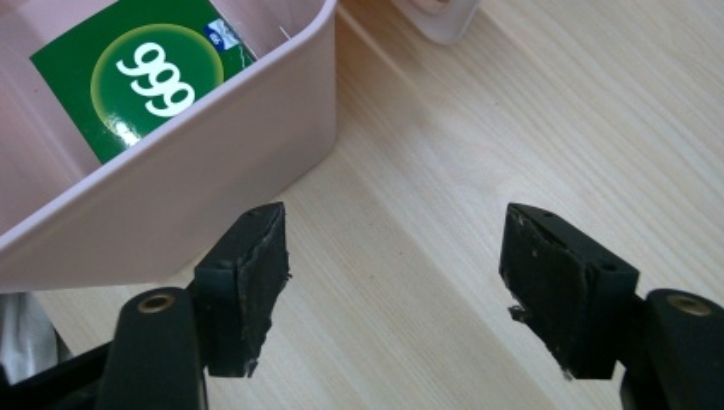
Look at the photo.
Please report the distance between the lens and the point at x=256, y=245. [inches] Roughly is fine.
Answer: 3 inches
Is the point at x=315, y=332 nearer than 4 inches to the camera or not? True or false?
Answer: false
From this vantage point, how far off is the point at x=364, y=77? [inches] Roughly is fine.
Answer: 9 inches
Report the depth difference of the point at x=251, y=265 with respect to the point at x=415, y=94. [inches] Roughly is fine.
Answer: -7 inches
